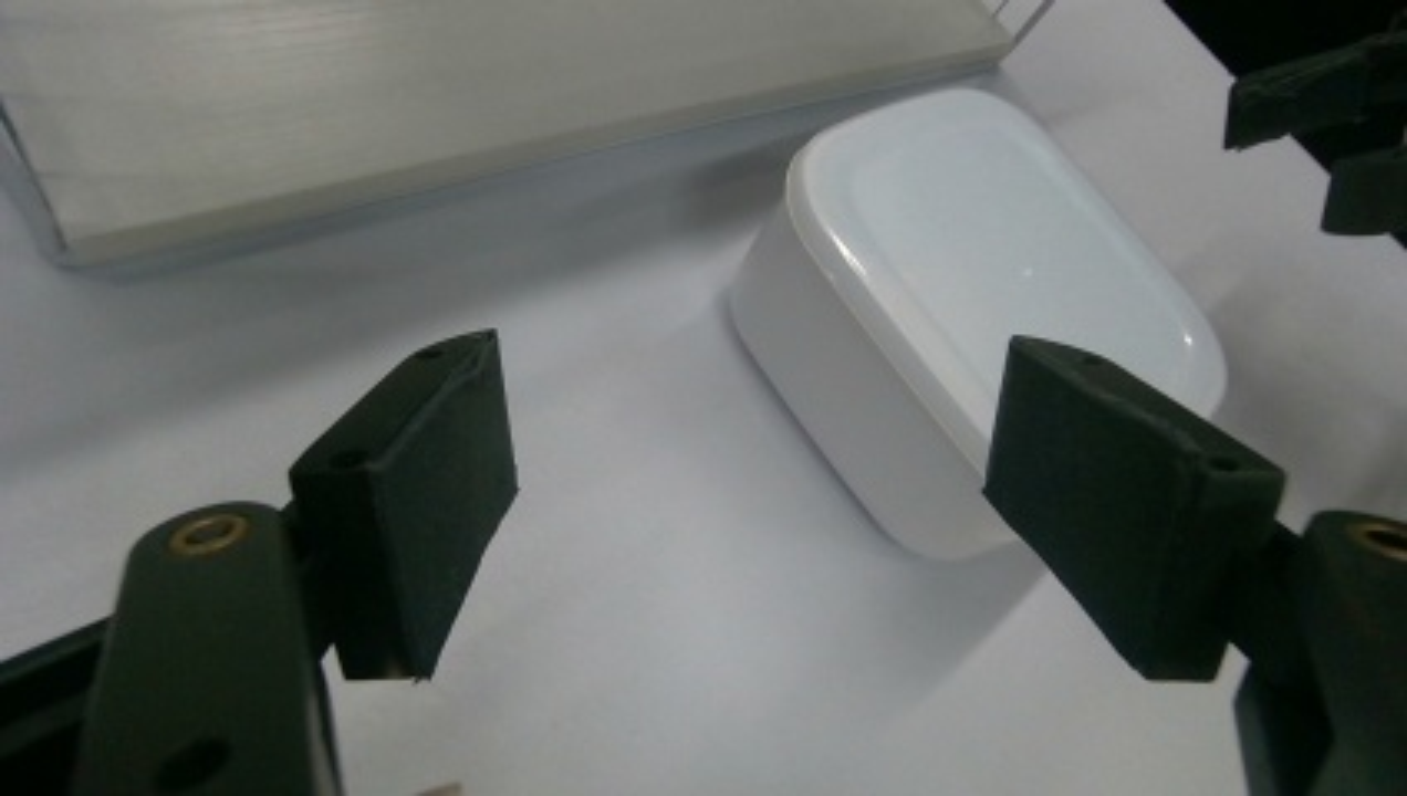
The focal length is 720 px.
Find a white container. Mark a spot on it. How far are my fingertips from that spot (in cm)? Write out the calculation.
Where the fingertips would meet: at (735, 367), depth ≈ 10.8 cm
White container: at (944, 243), depth ≈ 19.2 cm
Forward = object depth − fingertip depth = 19.2 − 10.8 = 8.4 cm
Right of the fingertips ≈ 5.9 cm
Down from the fingertips ≈ -3.7 cm
Total distance = √(forward² + right² + down²) = √(8.4² + 5.9² + (-3.7)²) = 10.9 cm
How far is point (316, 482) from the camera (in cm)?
7.1
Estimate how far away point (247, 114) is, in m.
0.19
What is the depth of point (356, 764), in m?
0.15
